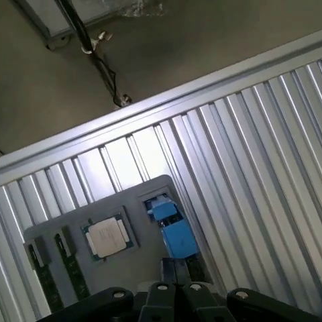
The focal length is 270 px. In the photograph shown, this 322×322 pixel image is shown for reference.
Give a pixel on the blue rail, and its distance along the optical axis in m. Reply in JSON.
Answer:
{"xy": [174, 231], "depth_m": 0.187}

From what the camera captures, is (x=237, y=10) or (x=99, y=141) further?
(x=237, y=10)

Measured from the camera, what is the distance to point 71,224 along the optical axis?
1.098 ft

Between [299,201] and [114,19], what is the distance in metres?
1.183

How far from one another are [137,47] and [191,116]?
3.197ft

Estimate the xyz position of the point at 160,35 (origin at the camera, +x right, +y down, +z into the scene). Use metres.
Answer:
(-0.002, -0.576, 1.210)

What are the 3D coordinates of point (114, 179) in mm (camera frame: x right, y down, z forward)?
(-61, 24, 348)

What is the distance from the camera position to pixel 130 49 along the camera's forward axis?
120.1 cm

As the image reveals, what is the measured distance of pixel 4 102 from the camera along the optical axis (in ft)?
3.882

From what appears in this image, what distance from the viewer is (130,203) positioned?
338mm

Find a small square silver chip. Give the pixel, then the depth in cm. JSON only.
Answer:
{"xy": [109, 237], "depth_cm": 32.1}

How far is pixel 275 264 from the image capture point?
344 mm

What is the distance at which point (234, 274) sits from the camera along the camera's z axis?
0.342 metres

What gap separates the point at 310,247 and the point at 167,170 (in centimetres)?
21.1

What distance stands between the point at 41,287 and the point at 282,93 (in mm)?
412

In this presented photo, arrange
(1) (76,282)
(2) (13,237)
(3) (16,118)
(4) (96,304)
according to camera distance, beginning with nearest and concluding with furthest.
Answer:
(4) (96,304)
(1) (76,282)
(2) (13,237)
(3) (16,118)

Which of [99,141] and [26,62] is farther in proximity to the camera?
[26,62]

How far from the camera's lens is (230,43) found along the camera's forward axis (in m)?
1.218

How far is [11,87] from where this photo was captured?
118.8 centimetres
